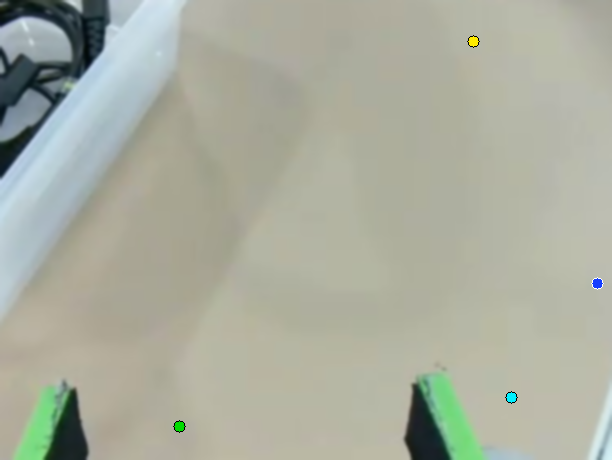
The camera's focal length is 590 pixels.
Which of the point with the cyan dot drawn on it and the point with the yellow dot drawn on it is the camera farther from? The point with the yellow dot drawn on it
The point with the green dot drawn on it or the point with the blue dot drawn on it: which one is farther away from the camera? The point with the blue dot drawn on it
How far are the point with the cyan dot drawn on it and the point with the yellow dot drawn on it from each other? 29 cm
